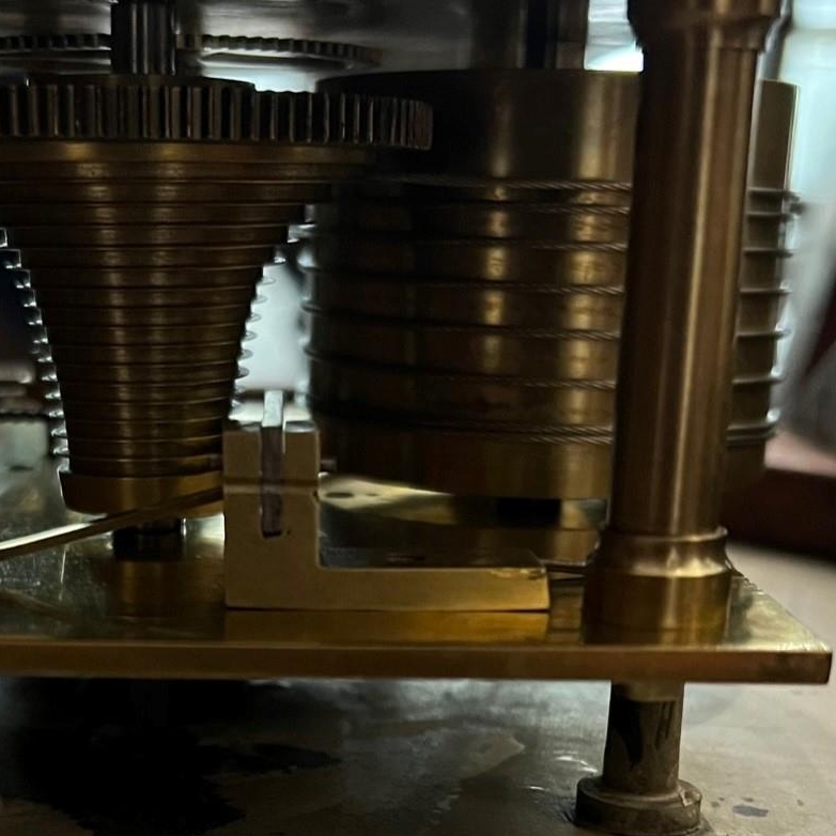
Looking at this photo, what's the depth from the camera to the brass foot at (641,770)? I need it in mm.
148 millimeters from the camera.
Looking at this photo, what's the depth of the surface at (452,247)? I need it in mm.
157 millimeters from the camera.
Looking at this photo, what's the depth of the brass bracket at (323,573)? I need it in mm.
141 millimeters from the camera.
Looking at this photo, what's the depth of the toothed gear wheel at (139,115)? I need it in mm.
142 millimeters from the camera.
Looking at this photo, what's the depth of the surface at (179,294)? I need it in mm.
150 millimeters from the camera.
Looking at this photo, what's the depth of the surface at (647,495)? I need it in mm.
139 millimeters from the camera.
